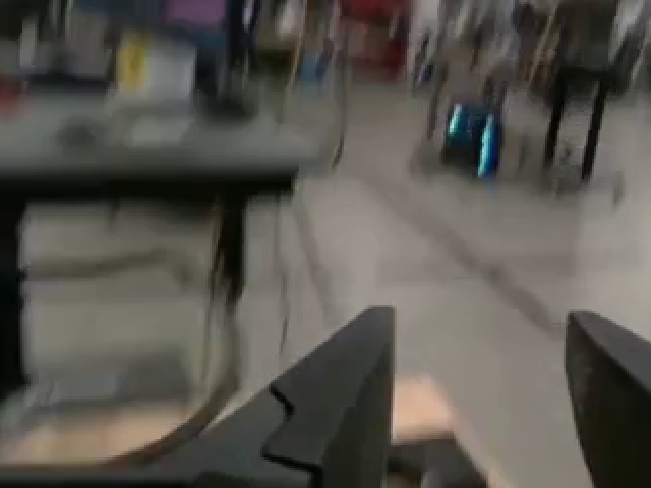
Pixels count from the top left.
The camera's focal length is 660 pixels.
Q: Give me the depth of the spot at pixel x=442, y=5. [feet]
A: 17.4
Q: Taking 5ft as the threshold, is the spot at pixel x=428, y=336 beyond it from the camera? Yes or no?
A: yes
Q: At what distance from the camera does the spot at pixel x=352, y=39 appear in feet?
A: 18.1
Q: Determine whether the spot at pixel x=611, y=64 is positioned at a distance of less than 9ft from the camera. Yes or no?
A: no
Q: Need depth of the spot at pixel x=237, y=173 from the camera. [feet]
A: 2.6
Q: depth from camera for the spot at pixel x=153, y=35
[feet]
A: 2.5
